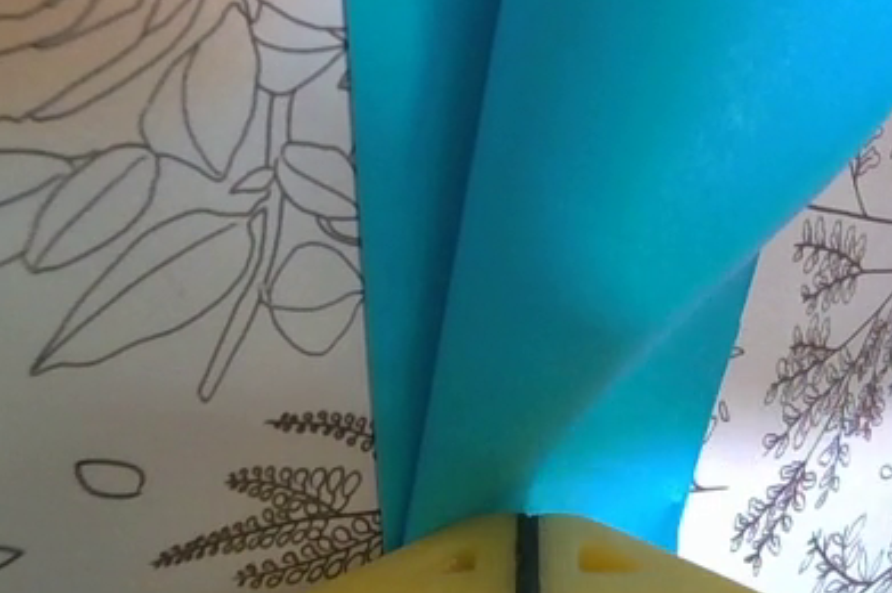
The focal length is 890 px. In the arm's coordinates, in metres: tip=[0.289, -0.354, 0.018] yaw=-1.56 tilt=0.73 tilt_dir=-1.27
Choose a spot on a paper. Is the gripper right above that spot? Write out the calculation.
Paper: at (74, 423)
Spot straight below the gripper: (508, 544)
Error right in the picture ~ -0.041 m
Error up in the picture ~ 0.027 m
Picture right, in the arm's axes = (cos(yaw), sin(yaw)) = (cos(-1.56), sin(-1.56)) = (0.011, -1.000)
Picture up, in the arm's axes = (-sin(yaw), cos(yaw)) = (1.000, 0.011)
Move = error right * picture right + error up * picture up = -0.041 * (0.011, -1.000) + 0.027 * (1.000, 0.011) = (0.027, 0.041) m
Target = tip + move = (0.289, -0.354) + (0.027, 0.041) = (0.316, -0.313) m
Distance to move = sqrt(0.027**2 + 0.041**2) = 0.049 m
Lined up (within 0.02 m)? 0.049 >= 0.02, so no
